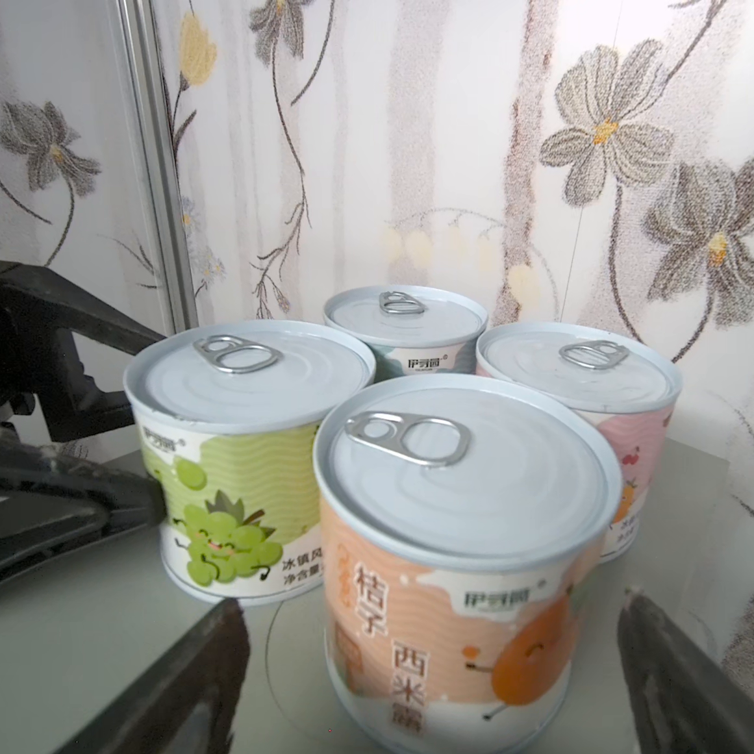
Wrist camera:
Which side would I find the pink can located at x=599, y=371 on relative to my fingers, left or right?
Right.
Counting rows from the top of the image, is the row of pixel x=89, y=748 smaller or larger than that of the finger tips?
Larger.
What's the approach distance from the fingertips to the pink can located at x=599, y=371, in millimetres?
85 mm.
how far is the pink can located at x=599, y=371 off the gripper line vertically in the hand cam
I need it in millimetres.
Up 14 mm.
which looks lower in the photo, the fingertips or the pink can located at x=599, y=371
The fingertips.
